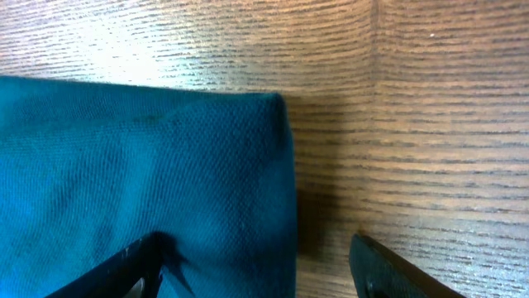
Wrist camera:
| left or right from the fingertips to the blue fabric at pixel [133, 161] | left |
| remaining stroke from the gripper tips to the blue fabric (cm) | 0.5 |
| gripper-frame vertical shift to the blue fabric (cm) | up by 3.1 |
